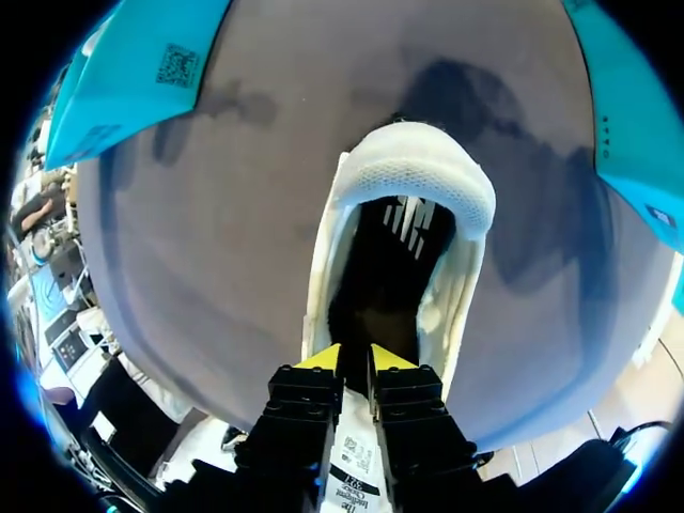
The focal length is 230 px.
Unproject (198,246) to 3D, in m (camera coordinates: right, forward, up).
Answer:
(-0.169, 0.196, 0.018)

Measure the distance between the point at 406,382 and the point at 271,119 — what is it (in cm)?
19.6

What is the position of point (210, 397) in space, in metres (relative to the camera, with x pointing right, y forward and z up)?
(-0.315, 0.341, -0.287)

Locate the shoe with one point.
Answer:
(412, 172)

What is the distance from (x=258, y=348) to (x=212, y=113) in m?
0.265

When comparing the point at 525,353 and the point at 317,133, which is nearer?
the point at 317,133

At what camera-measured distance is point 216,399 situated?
339 millimetres

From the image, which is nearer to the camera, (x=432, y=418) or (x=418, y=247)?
(x=432, y=418)

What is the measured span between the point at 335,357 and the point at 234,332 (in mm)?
201

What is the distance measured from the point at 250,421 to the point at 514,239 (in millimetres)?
548

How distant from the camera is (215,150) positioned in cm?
15.5

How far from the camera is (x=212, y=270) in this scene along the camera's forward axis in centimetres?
20.6

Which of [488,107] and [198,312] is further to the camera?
[198,312]

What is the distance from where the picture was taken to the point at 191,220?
0.608 ft

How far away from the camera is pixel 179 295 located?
0.230 metres

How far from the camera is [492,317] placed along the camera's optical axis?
0.194 meters

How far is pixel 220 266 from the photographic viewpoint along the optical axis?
0.202 m

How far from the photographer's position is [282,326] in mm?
223
